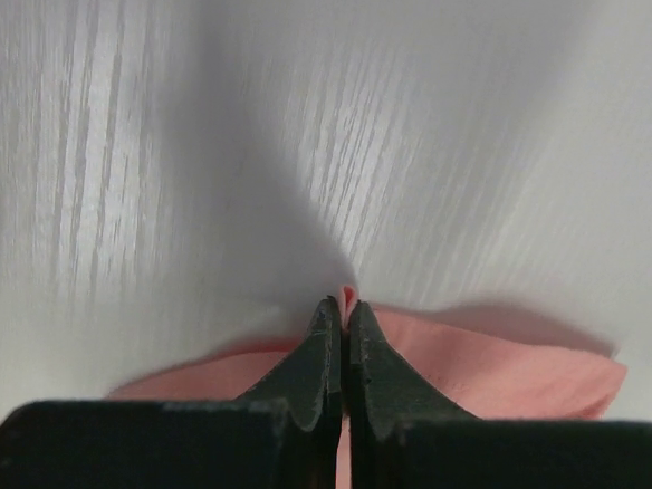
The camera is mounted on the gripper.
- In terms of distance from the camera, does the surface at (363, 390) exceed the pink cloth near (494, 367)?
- no
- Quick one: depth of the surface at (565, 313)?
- around 18 cm
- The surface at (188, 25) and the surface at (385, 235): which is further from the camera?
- the surface at (385, 235)
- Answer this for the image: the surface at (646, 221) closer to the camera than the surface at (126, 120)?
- no
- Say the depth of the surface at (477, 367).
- around 17 cm
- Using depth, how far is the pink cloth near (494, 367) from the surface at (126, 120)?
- around 14 cm
